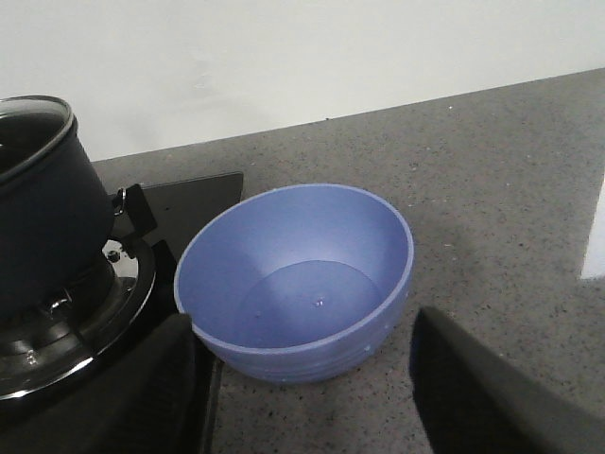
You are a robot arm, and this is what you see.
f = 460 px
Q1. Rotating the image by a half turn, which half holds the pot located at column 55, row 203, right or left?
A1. Right

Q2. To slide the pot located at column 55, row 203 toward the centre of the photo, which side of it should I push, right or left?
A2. Left

